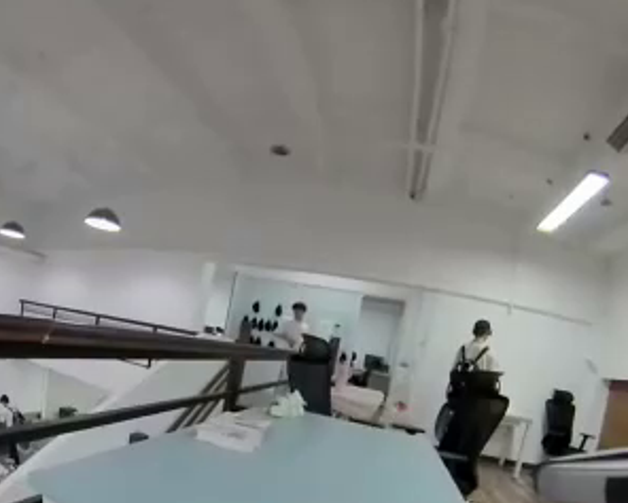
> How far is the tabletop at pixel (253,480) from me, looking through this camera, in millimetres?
Close to 529 millimetres.
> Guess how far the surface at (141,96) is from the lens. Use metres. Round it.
It's about 3.46 metres away.
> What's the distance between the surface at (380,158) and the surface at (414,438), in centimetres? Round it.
It comes to 345 centimetres.
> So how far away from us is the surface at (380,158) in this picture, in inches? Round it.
Depth: 158 inches.
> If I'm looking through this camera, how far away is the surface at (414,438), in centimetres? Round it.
The depth is 116 centimetres.
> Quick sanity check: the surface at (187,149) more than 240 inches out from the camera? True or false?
False.
